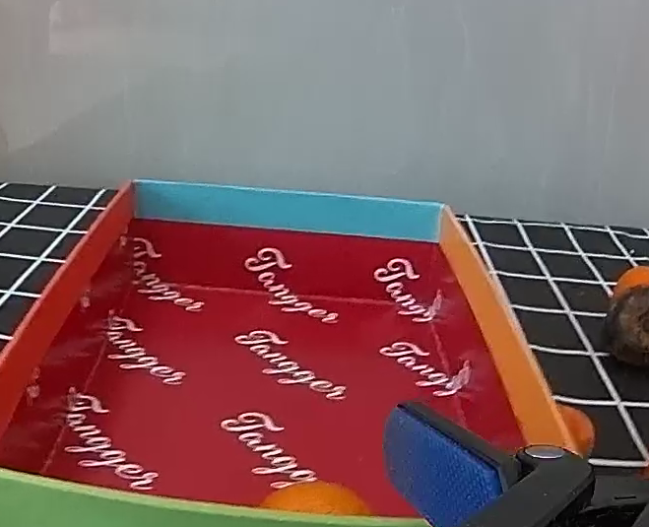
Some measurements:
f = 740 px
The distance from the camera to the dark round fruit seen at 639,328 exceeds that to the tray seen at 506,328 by 8.8 centimetres.
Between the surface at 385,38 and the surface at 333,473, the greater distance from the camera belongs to the surface at 385,38.
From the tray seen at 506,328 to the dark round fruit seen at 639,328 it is 13.0 centimetres.
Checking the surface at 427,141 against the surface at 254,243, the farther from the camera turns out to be the surface at 427,141.
